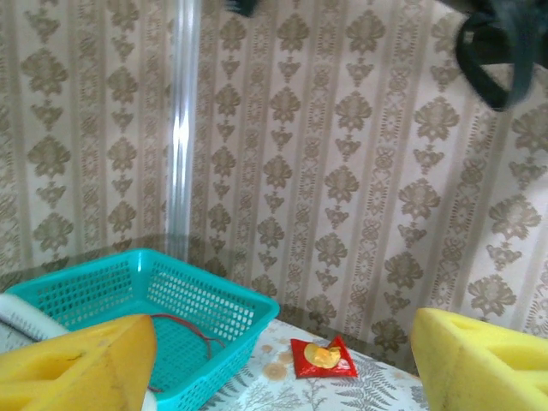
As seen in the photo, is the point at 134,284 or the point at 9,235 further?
the point at 134,284

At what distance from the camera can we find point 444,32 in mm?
521

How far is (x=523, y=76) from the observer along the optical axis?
134 millimetres

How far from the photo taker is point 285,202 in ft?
2.31

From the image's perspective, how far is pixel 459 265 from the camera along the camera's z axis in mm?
561

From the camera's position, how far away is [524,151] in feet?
1.63

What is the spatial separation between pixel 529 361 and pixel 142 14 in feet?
2.56

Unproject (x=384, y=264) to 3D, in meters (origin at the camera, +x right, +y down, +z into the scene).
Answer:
(0.200, 0.109, 0.623)

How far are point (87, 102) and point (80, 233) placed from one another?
0.807ft

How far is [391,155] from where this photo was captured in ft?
1.93

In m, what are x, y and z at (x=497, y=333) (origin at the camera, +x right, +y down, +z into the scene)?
(0.050, 0.029, 0.074)

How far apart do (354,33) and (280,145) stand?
24.5 centimetres

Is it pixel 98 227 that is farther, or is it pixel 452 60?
pixel 98 227

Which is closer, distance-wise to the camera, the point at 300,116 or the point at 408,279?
the point at 408,279

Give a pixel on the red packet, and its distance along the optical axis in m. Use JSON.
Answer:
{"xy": [324, 357], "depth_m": 0.547}

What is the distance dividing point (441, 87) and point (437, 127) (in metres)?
0.06

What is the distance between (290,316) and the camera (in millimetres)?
743

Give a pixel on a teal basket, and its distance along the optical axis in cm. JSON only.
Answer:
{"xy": [224, 301], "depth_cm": 59.6}

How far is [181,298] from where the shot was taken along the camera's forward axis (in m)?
0.64
